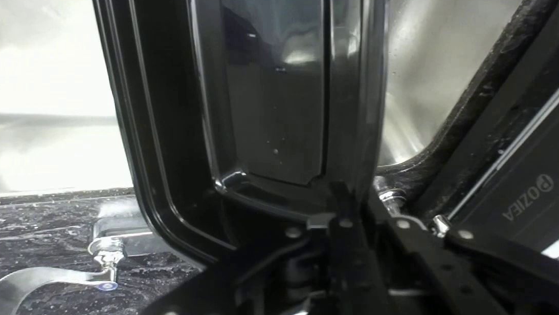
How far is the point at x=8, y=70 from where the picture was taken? 41.1 centimetres
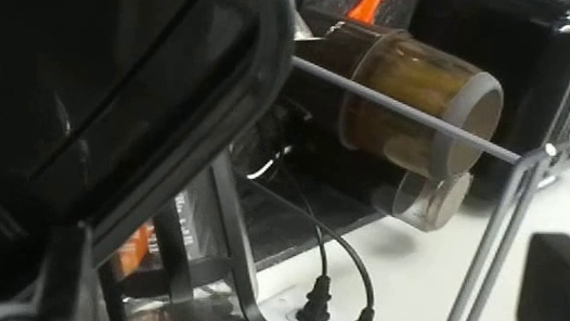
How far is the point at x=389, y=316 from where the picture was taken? 76.1 centimetres
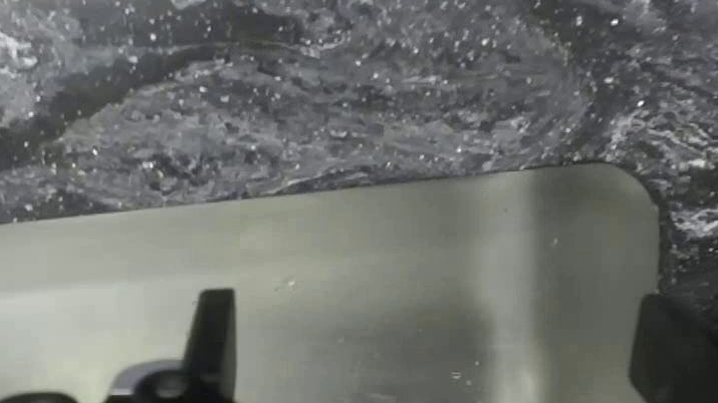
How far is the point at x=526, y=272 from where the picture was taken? 46.5 centimetres
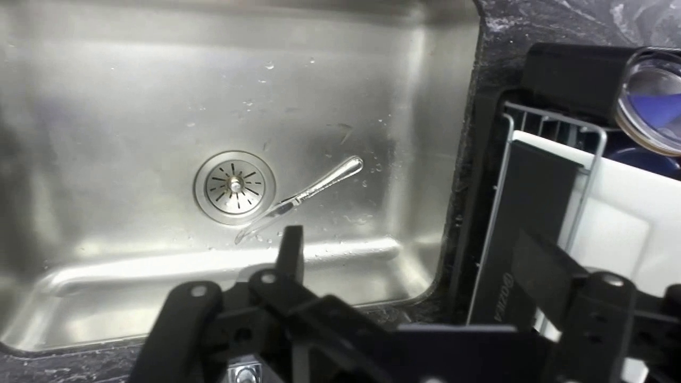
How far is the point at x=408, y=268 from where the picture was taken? 61.3 centimetres
